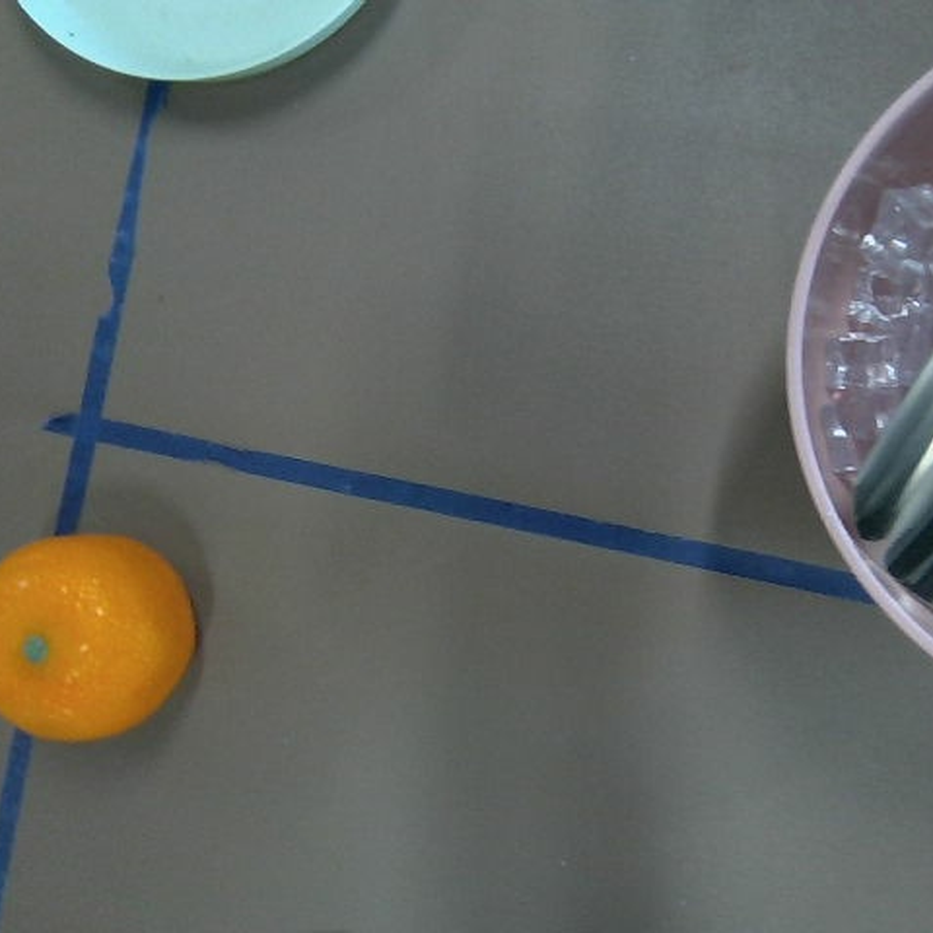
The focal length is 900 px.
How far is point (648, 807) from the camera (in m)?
0.341
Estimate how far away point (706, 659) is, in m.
0.340
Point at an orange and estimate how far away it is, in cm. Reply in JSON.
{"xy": [82, 640], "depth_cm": 30.9}
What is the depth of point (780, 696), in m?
0.336
